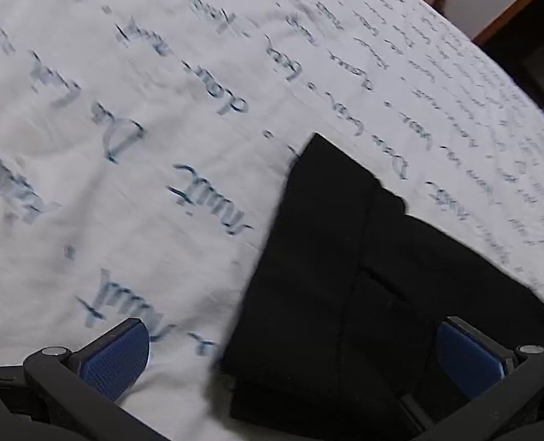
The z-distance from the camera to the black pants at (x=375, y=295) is 8.7 in.
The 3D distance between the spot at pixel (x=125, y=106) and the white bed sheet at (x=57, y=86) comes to 1.4 in.
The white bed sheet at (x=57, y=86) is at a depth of 7.3 in.
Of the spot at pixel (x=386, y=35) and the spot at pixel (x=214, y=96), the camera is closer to the spot at pixel (x=214, y=96).
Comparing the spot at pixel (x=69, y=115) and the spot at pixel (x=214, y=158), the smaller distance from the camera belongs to the spot at pixel (x=69, y=115).
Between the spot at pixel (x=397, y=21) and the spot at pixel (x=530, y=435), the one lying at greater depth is the spot at pixel (x=397, y=21).
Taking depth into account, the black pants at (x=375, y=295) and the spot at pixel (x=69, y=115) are 6.7 in apart.
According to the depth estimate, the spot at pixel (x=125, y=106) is 8.0 in from the camera.
